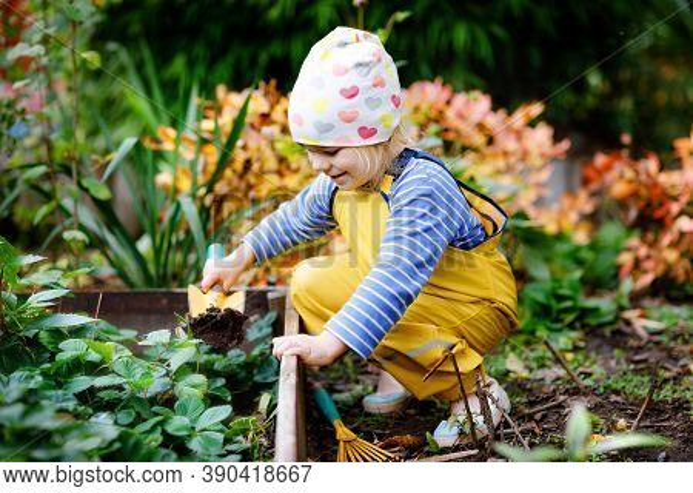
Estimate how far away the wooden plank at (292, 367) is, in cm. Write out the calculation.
Endpoints: (289, 295), (287, 462)
True span ≈ 31.4 cm
Apparent span = √((289 - 287)² + (462 - 295)²) = 167 px
Focal length ≈ 840 px
Depth = focal length × true span / apparent span = 840 × 31.4 / 167 = 157.9 cm
